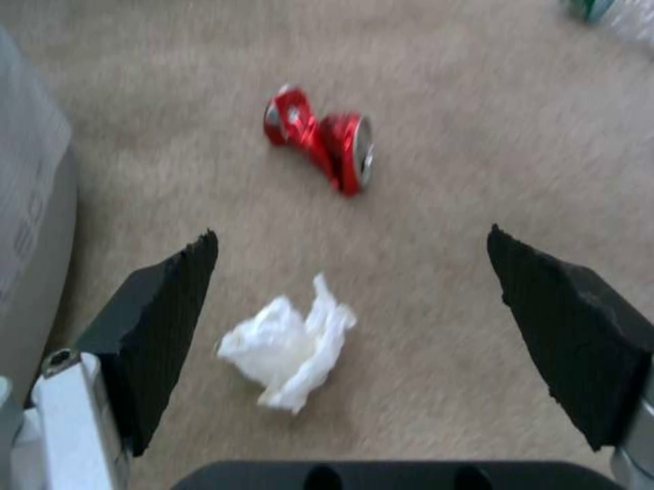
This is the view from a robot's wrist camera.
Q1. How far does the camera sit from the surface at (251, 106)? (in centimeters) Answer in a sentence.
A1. The surface at (251, 106) lies at roughly 43.1 cm from the camera.

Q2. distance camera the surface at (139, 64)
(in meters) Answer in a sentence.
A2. The camera is separated from the surface at (139, 64) by 0.508 m.

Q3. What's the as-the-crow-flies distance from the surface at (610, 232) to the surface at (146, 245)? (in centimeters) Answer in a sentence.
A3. The vector from the surface at (610, 232) to the surface at (146, 245) has a length of 43.9 cm.

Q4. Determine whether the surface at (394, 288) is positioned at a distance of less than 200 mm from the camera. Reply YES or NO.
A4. NO.

